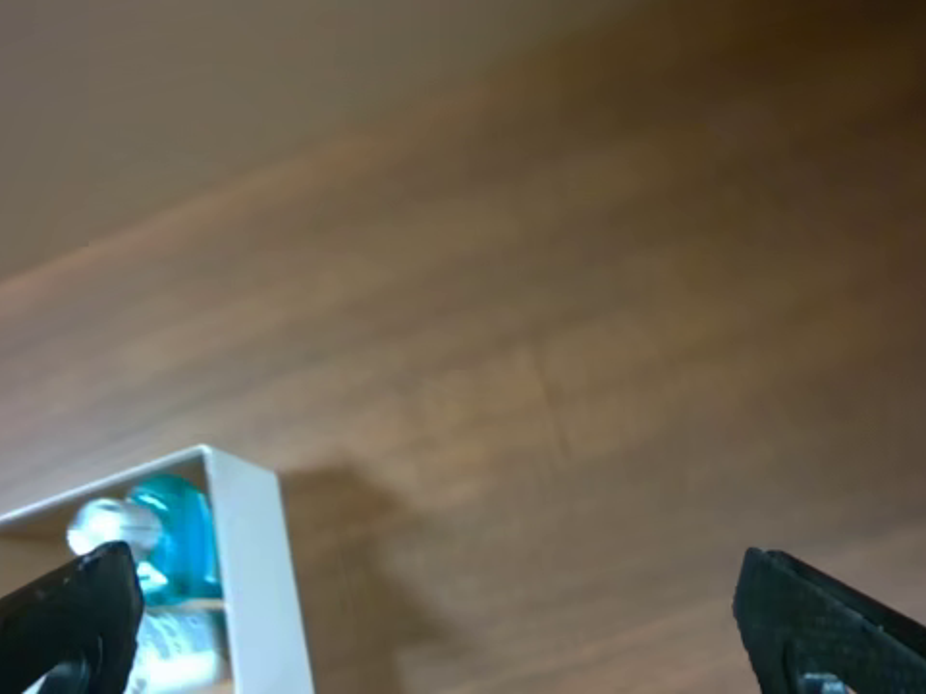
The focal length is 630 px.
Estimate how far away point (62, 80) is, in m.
0.495
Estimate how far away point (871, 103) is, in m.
0.523
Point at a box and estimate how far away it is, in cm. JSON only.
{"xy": [16, 548], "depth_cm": 44.9}
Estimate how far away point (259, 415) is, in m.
0.526
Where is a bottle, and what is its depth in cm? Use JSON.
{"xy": [161, 521], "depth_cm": 35.8}
